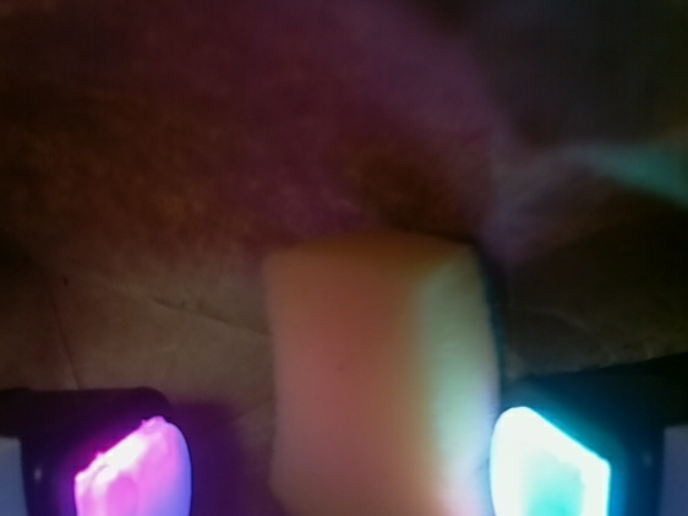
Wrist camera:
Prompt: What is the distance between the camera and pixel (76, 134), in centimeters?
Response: ~8.4 cm

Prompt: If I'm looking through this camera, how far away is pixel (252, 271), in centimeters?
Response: ~9.4 cm

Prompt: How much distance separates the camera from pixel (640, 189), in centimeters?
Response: ~8.7 cm

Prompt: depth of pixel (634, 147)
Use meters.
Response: ~0.086 m

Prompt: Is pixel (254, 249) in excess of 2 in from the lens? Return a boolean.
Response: true

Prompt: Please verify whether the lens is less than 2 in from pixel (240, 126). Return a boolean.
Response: false

